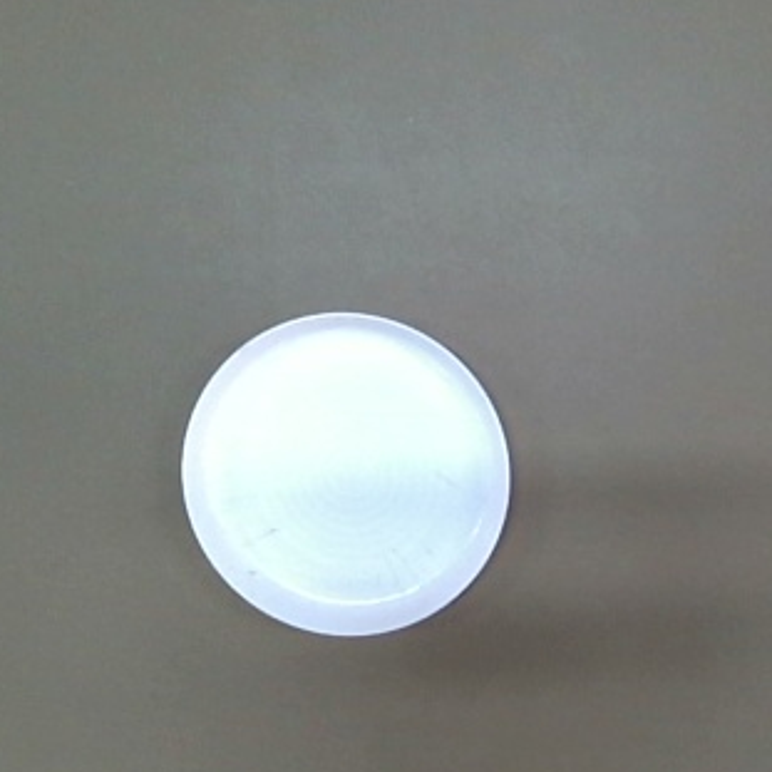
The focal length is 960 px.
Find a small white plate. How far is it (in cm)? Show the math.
Pixel: (346, 457)
Endpoints: (182, 474), (507, 474)
Span in the image = 507 - 182 = 325 px
Physical span ≈ 18.4 cm
Distance from the camera = focal length * physical span / span in the image = 960 * 18.4 / 325 = 54.4 cm
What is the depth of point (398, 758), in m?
0.58
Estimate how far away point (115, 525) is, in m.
0.56
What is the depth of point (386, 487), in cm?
55.7
